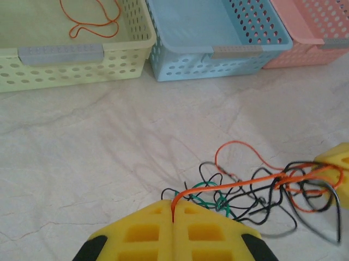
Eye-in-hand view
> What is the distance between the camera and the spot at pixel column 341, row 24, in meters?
Roughly 0.437 m.
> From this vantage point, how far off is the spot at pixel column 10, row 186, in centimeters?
Roughly 23.1 cm.
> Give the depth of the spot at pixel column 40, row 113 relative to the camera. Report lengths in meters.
Roughly 0.268 m.
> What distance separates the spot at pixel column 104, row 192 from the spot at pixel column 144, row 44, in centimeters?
Roughly 17.9 cm.
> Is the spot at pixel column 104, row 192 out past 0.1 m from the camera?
Yes.
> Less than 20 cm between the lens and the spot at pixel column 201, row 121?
No.
